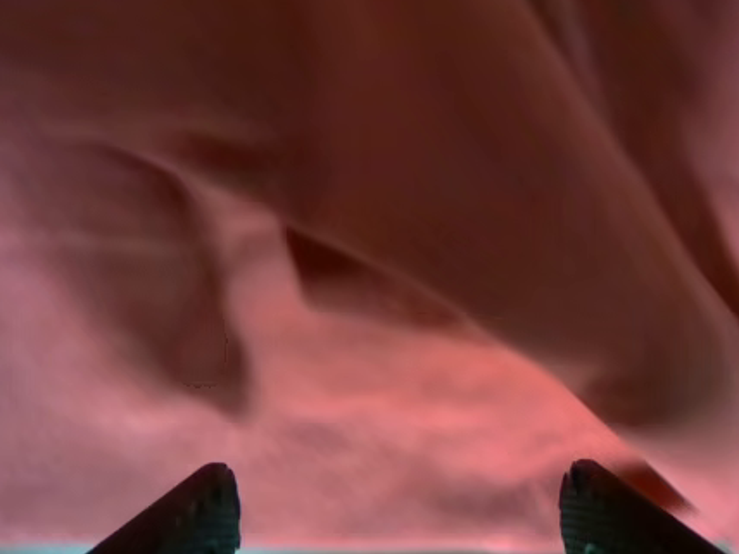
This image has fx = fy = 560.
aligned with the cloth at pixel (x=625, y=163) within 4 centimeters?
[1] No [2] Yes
[1] No
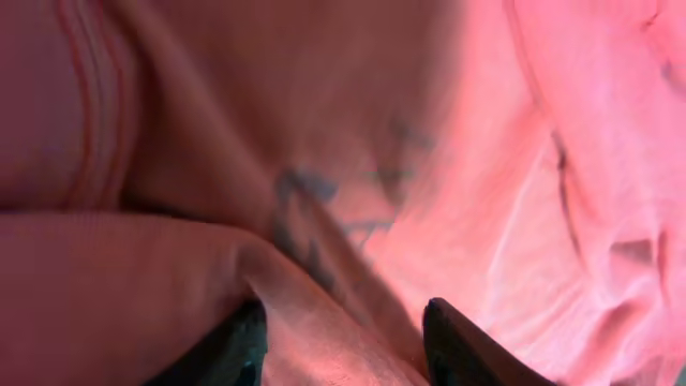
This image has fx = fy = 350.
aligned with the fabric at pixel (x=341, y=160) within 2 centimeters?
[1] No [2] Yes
[1] No
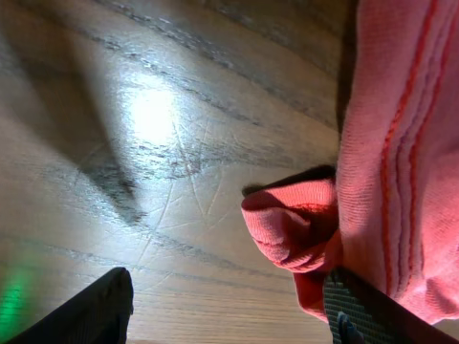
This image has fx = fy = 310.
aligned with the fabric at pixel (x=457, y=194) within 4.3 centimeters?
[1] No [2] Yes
[1] No
